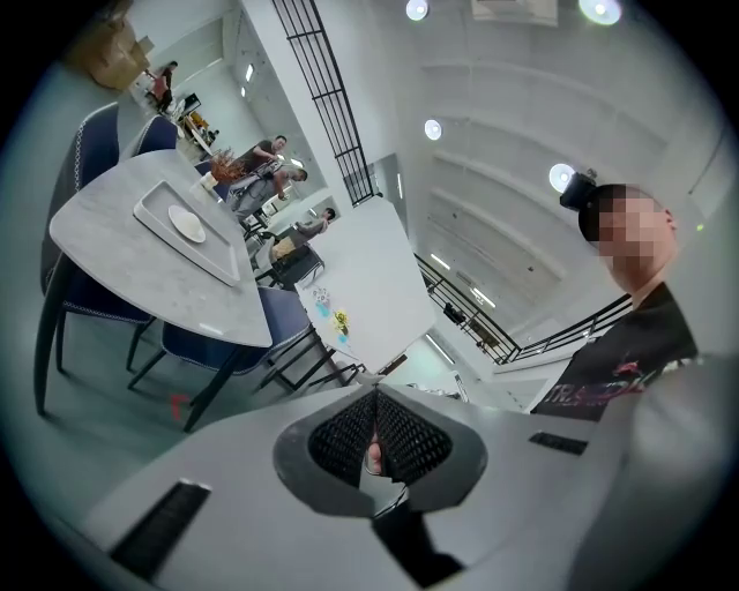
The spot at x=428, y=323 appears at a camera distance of 3.0 m.
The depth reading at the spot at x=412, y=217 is 6.3 m.
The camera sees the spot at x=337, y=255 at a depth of 3.8 m.
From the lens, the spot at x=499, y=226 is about 4.1 m away.
